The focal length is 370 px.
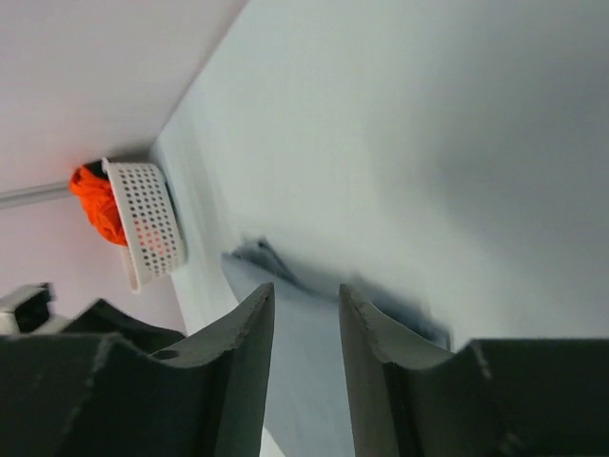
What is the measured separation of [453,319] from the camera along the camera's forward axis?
206mm

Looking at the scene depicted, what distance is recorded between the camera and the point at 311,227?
0.304m

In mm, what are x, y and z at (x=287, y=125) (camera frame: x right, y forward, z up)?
(-14, 291, 78)

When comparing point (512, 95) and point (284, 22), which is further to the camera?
point (284, 22)

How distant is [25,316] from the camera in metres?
0.373

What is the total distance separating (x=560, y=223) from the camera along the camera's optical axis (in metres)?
0.147

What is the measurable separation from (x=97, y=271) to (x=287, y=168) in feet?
2.439

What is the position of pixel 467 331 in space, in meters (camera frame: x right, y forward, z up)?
(0.087, 0.201, -0.057)

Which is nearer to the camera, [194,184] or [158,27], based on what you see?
[158,27]

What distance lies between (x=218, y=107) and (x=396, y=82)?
246mm

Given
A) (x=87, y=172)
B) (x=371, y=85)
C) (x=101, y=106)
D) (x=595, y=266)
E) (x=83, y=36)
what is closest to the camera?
(x=595, y=266)

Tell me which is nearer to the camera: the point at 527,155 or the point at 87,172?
the point at 527,155

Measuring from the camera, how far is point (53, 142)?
0.541 metres

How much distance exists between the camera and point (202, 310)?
0.745m

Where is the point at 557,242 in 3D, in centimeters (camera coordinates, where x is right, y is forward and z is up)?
(10.1, 15.0, -0.7)

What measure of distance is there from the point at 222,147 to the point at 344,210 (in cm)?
20.7

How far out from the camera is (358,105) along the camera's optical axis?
0.221 meters

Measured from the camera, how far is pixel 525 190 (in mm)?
154

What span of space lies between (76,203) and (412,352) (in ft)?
3.112

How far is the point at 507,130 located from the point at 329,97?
119mm

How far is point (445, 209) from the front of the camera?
0.625ft

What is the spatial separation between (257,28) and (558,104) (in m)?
0.226

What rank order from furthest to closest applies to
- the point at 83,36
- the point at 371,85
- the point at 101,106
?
1. the point at 101,106
2. the point at 83,36
3. the point at 371,85
